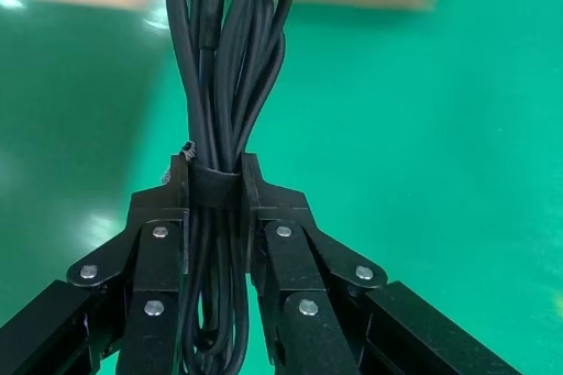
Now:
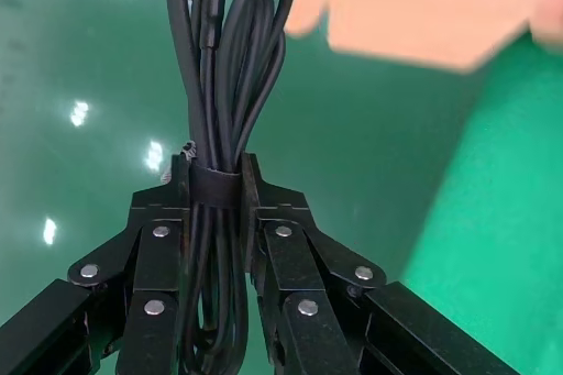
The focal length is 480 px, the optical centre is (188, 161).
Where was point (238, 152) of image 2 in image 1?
on the gripper
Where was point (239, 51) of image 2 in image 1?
moved
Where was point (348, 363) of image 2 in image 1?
on the gripper
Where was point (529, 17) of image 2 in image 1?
out of view
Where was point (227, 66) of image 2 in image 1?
moved
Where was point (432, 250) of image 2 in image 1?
hidden
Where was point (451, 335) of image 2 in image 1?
on the gripper
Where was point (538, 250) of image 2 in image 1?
hidden
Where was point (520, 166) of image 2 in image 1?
hidden
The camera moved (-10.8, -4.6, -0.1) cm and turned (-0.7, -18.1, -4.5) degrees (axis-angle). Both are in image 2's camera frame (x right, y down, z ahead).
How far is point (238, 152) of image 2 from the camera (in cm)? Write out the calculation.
Match in image 1: it moves with the camera, so can't triangulate
Estimated depth: about 15.8 cm
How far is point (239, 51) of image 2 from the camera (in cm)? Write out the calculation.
Match in image 1: it moved, so can't triangulate
Estimated depth: about 15.3 cm
